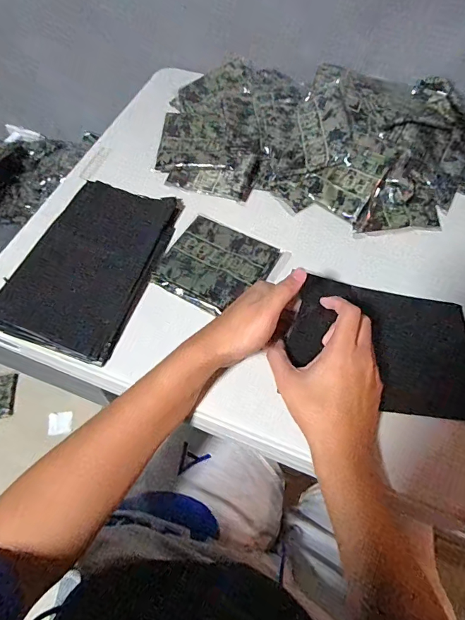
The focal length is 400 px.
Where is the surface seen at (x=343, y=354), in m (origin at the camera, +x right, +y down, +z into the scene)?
(0.105, 0.041, 0.391)

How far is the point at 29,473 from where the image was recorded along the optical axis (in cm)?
37.7

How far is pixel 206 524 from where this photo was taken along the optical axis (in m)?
0.518

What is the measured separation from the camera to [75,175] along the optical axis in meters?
0.583

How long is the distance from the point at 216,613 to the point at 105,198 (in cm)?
49.8

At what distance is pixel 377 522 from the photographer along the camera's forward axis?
379 millimetres

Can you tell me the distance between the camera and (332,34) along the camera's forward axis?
2.025 feet

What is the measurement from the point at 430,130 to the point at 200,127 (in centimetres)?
34.5

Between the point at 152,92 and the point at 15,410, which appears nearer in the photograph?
the point at 152,92

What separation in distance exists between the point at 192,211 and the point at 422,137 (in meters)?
0.350

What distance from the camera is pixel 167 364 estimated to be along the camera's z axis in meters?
0.400

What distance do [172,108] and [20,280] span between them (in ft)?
1.315

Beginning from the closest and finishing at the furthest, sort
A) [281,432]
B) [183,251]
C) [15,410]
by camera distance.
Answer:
[281,432]
[183,251]
[15,410]

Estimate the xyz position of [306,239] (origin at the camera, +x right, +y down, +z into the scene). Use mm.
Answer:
(103, -102, 556)

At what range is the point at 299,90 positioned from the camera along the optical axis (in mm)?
612

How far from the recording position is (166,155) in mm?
584

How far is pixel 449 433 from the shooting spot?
476 millimetres

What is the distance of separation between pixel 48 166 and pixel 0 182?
126 millimetres

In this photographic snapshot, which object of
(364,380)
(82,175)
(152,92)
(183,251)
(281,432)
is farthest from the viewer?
(152,92)

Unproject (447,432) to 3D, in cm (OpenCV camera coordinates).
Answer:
(24.2, 13.6, 47.8)

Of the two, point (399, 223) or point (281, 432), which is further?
point (399, 223)

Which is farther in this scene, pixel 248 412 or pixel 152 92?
pixel 152 92

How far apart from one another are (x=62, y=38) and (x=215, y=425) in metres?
0.897
